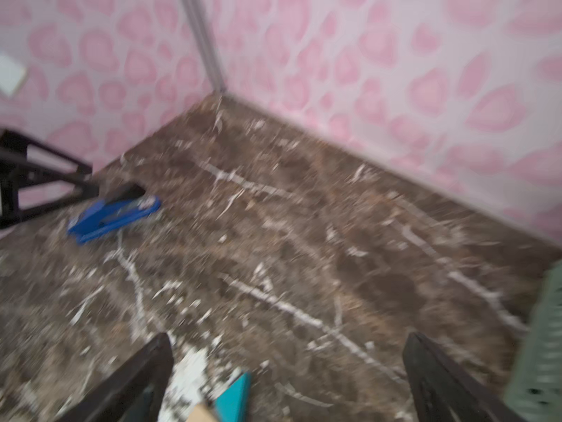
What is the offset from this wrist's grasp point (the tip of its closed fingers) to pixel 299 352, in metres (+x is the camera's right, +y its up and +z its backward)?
(0.020, -0.115, -0.200)

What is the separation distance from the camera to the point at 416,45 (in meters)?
0.323

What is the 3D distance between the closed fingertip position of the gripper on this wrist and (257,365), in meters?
0.240

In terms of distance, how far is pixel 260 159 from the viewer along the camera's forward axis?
0.493 metres

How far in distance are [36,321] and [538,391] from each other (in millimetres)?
641

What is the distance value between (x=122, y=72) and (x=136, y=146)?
0.147 m

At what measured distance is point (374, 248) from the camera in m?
0.353

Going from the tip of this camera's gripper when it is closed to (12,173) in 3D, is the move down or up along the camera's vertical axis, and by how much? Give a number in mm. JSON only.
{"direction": "up", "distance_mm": 80}

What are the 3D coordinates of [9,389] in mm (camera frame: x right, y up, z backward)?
(-359, -220, -322)

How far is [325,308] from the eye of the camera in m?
0.319

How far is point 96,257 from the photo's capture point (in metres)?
0.416

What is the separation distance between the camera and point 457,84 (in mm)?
317

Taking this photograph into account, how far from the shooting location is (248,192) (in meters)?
0.448

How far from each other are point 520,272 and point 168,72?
2.516ft

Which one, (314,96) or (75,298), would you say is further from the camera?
(314,96)

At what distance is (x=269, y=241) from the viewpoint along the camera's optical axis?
387 mm

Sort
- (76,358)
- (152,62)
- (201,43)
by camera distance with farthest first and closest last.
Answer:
1. (201,43)
2. (152,62)
3. (76,358)

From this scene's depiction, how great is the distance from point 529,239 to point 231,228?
450 millimetres

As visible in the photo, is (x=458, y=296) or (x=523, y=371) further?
(x=458, y=296)

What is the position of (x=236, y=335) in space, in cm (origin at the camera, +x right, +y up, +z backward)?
(-5.9, -15.5, -31.7)

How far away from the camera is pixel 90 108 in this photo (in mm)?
515

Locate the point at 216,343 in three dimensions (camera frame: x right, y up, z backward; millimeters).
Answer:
(-84, -164, -315)

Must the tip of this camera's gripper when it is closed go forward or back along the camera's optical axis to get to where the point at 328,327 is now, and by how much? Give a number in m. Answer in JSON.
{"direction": "forward", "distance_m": 0.210}

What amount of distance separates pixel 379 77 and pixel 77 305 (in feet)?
1.916

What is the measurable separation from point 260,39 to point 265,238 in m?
0.397

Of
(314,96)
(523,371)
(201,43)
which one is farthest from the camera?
(201,43)

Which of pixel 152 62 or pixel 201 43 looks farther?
pixel 201 43
